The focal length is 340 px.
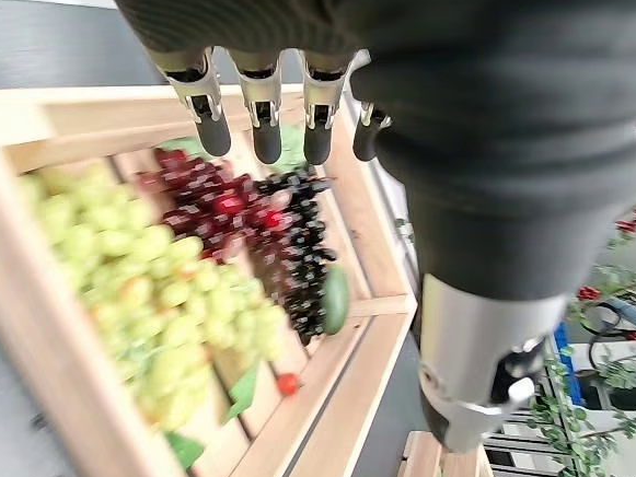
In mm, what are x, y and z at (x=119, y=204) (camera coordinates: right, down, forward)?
(-144, -25, 251)

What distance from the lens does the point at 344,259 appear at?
0.52m

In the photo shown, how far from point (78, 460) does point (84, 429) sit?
0.193 feet

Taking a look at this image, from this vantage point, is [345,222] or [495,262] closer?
[495,262]

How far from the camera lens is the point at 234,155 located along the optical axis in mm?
410

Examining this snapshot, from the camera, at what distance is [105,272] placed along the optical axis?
0.749 feet

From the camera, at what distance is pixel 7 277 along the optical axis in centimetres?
16.7

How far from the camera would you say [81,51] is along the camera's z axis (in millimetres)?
316

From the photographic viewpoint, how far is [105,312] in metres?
0.22

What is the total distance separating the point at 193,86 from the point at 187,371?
0.21m

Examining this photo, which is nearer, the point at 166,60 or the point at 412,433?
the point at 166,60

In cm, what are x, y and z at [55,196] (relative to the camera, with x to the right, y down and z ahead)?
(-16.9, -2.7, 22.3)

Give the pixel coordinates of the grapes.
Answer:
(146, 281)

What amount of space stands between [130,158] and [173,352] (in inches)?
6.96

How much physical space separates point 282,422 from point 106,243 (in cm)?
25.5

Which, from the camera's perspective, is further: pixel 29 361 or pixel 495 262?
pixel 29 361

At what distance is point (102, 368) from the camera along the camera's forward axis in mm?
164

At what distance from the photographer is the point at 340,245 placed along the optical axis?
0.52 meters
